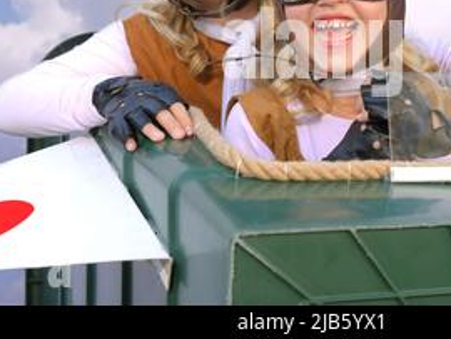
Check which of the black glove at (131, 104) and the white long-sleeve shirt at (112, 57) is farther from the camera.
1) the black glove 2) the white long-sleeve shirt

2

From where the camera is, is the girl in leather flying cap at (177, 25) the more distant one compared to the tan vest at (286, 127)?
1) No 2) Yes

2

Checking: how far is the point at (303, 54) from my camera right now?
1) 3 feet 2) 5 feet

2

How much distance separates the camera from the point at (403, 121)?
1) 8 feet 2) 5 feet

2

Using depth, how far is the girl in leather flying cap at (177, 25) from the black glove at (131, 104)?

1 foot

How far from the camera would you say the point at (94, 49) is?
1) 12 feet 2) 3 feet 3) 24 feet 4) 6 feet

4

What's the camera depth reading for the point at (445, 146)?
1) 10 feet 2) 22 feet 3) 5 feet

3

